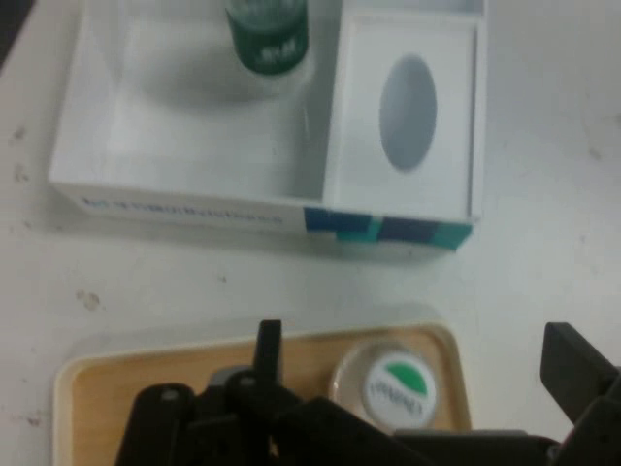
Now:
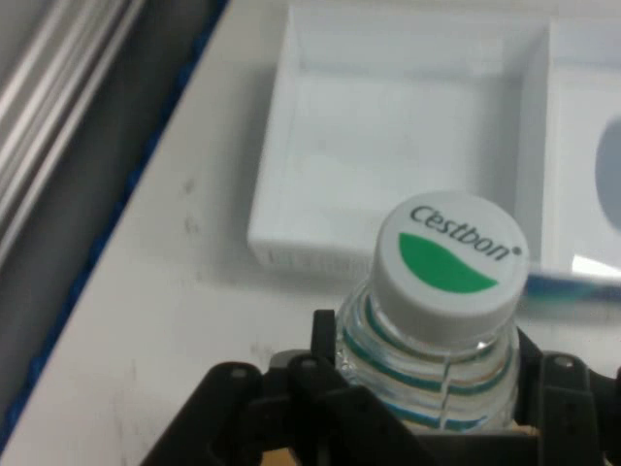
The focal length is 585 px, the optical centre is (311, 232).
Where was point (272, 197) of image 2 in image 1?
[90, 143]
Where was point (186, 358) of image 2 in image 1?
[11, 302]
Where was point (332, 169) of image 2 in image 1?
[162, 117]
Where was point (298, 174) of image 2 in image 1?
[129, 122]
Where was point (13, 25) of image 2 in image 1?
out of view
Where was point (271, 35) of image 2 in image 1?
out of view
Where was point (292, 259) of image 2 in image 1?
[107, 203]
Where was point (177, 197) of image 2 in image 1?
[7, 146]
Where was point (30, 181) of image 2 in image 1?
out of view
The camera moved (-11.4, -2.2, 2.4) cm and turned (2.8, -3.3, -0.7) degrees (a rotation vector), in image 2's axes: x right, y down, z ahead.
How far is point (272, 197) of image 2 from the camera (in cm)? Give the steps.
Same point in image 1: (90, 143)
Lens distortion: small
Without the rotation = (90, 143) rotated by (-2.8, 3.3, 0.7) degrees = (130, 171)
Parallax in x = 130 - 272 = -142 px
Pixels from centre = 130 - 311 = -181 px
Depth = (focal length * move right - pixels from centre * move ahead) / parallax = (585 * (-11.4) - (-181) * 2.4) / (-142) = (-6669 - (-434.4)) / (-142) = -6234.6 / (-142) = 43.9 cm
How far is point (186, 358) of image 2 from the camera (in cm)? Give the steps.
Same point in image 1: (11, 302)
Lens distortion: small
Without the rotation = (11, 302) rotated by (-2.8, 3.3, 0.7) degrees = (50, 325)
Parallax in x = 50 - 186 = -136 px
Pixels from centre = 50 - 311 = -261 px
Depth = (focal length * move right - pixels from centre * move ahead) / parallax = (585 * (-11.4) - (-261) * 2.4) / (-136) = (-6669 - (-626.4)) / (-136) = -6042.6 / (-136) = 44.4 cm
